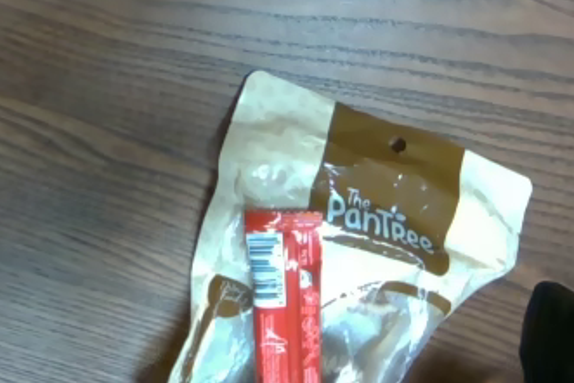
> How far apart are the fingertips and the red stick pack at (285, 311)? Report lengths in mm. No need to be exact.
roughly 162 millimetres
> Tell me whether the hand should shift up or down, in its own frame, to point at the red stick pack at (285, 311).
down
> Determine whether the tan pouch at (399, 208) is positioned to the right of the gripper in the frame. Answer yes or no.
yes
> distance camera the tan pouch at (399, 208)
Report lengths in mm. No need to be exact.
roughly 256 millimetres
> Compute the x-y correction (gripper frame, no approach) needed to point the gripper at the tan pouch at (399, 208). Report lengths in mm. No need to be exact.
right by 84 millimetres, then down by 79 millimetres
